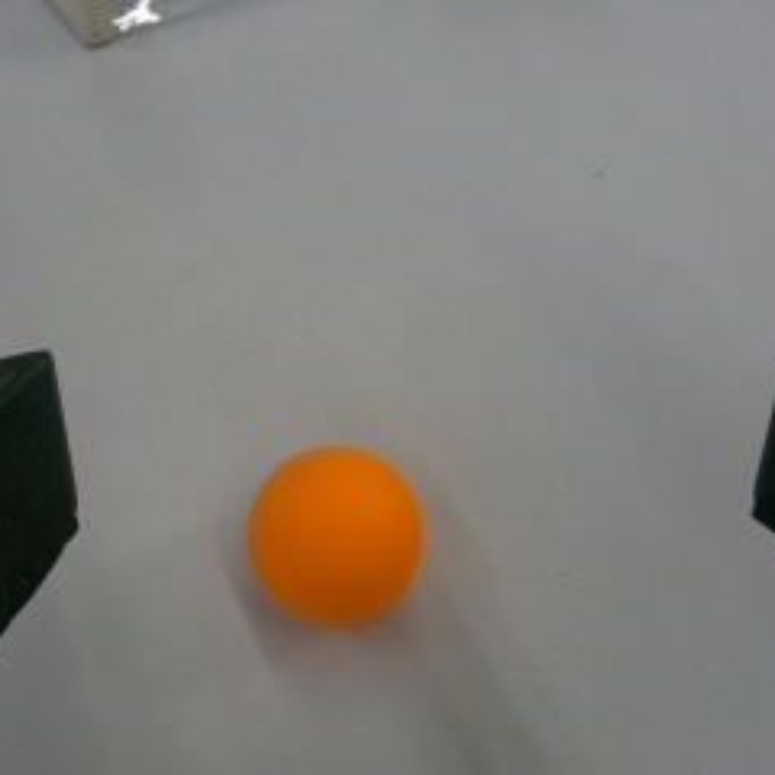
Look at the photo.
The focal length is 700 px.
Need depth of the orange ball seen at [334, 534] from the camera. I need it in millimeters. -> about 149 mm
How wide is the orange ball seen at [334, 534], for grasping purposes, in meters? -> about 0.04 m
